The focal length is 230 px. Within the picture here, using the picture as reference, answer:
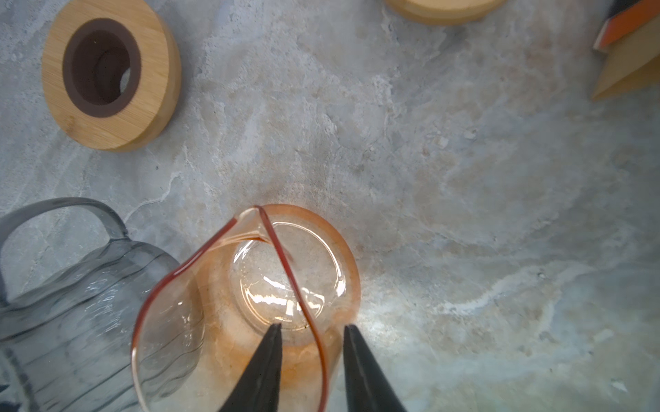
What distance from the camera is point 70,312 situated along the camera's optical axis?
4.44 inches

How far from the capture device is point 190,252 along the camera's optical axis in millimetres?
178

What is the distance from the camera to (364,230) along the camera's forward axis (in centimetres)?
15.8

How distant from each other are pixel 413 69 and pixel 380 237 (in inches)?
4.15

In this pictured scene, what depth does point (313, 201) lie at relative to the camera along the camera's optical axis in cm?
16.2

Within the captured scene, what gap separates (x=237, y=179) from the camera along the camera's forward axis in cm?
17.0

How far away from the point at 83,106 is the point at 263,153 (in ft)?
0.404

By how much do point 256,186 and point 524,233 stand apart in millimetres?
177

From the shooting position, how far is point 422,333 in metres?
0.154

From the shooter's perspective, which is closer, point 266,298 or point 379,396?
point 379,396

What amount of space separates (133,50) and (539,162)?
0.265 m

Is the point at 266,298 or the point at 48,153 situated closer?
the point at 266,298

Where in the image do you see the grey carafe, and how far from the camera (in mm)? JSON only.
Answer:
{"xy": [71, 285], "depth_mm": 123}

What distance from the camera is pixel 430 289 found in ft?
0.500

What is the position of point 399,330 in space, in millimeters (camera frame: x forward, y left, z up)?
(156, -59, -79)

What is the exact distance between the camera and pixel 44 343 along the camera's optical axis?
99mm

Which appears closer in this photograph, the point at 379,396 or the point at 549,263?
the point at 379,396

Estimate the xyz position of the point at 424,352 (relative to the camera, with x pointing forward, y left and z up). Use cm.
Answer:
(15.4, -7.5, -9.2)

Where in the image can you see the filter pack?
(628, 71)
